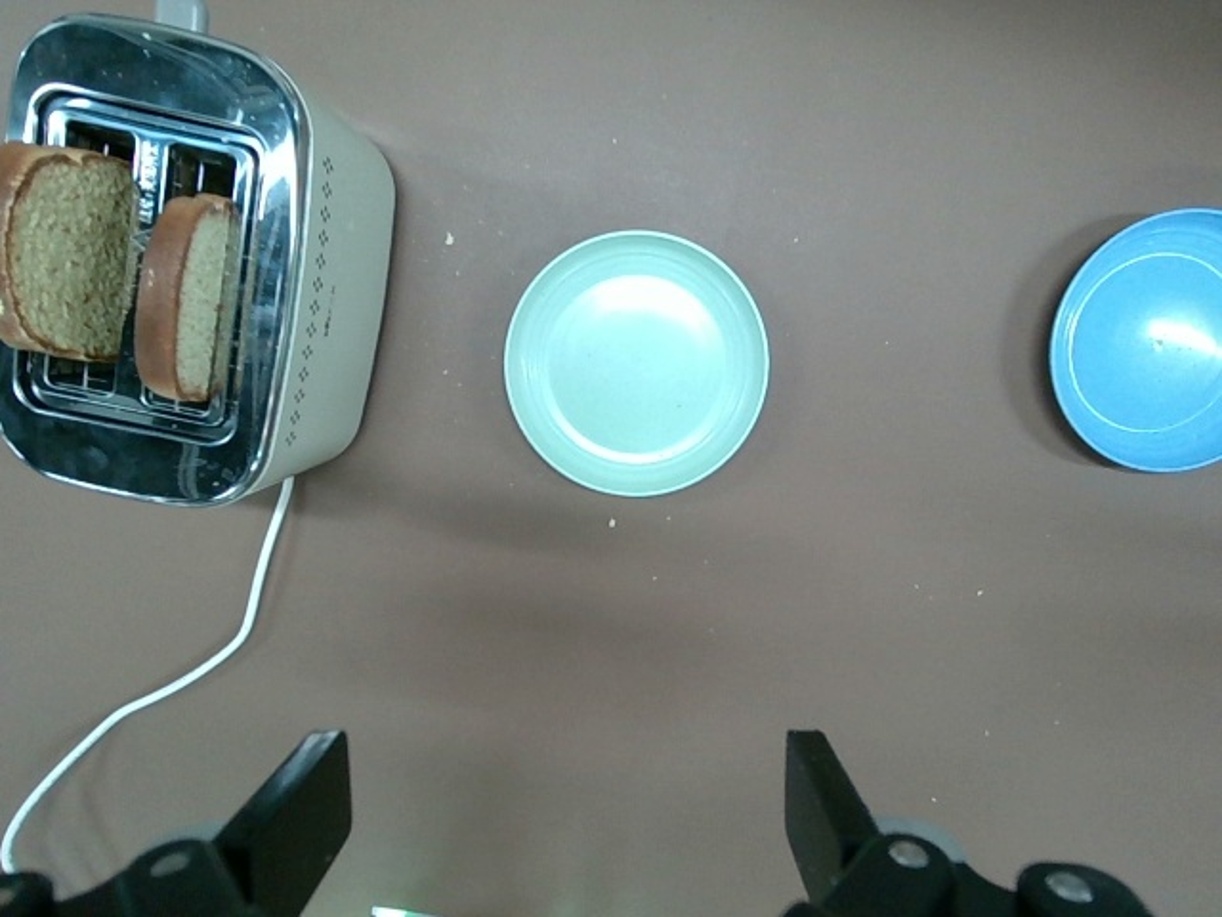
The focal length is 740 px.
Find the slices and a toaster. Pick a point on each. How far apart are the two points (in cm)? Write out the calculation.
Slices: pixel (117, 266), depth ≈ 40.5 cm
Toaster: pixel (329, 287), depth ≈ 44.4 cm
Gap in the image plane ≈ 10.3 cm
Depth gap = 44.4 - 40.5 = 3.9 cm
Total distance = √(gap in the image plane² + depth gap²) = √(10.3² + 3.9²) = 11.0 cm
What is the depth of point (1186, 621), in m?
0.63
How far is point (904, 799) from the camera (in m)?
0.65
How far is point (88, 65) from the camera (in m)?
0.37
